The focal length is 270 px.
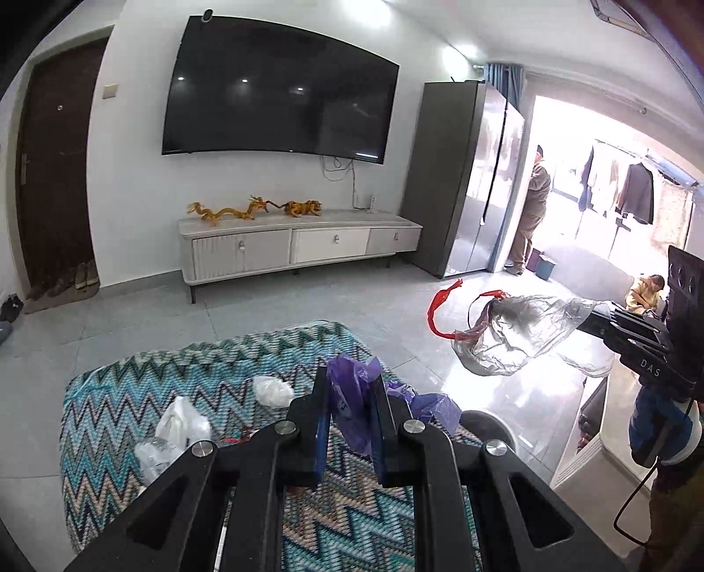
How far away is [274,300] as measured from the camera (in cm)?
151.4

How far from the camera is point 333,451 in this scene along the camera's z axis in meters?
0.331

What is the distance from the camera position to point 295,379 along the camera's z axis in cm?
43.4

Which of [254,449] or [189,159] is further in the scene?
[189,159]

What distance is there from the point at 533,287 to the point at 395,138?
2.209 metres

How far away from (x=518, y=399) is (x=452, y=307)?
85.6 centimetres

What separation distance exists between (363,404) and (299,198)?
71.38 inches

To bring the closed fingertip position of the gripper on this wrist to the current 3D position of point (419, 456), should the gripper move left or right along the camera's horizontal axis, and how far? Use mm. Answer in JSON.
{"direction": "right", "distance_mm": 22}

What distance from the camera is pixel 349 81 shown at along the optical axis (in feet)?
4.425

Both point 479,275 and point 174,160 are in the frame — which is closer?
point 174,160

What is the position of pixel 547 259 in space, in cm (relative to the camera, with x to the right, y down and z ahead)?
(274.6, -64.6, 294.0)

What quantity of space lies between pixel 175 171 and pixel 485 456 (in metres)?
1.658

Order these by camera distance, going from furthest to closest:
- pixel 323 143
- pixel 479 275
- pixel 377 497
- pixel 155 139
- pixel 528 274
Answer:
pixel 528 274
pixel 479 275
pixel 323 143
pixel 155 139
pixel 377 497

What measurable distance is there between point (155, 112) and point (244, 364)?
4.836 feet

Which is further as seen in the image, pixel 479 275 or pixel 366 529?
pixel 479 275

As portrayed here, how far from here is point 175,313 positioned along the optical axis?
1236mm

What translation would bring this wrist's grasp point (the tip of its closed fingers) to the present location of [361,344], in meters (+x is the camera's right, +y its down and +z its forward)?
(0.029, 0.042, 0.414)

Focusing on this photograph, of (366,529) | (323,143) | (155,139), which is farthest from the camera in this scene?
(323,143)

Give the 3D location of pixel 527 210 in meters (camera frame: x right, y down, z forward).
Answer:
(2.052, -1.089, 2.457)

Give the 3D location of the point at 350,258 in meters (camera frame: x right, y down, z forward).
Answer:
(0.021, -0.339, 1.903)

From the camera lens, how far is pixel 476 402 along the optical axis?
1.052 m

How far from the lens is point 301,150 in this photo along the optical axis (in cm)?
149.1

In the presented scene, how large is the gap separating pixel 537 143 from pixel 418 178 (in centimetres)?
161.9

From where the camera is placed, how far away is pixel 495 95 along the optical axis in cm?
141.1

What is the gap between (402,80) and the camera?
1.586 metres

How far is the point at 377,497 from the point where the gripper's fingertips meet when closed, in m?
0.254

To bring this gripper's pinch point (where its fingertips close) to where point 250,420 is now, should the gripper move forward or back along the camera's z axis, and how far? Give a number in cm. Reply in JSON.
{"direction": "forward", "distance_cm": 21.8}
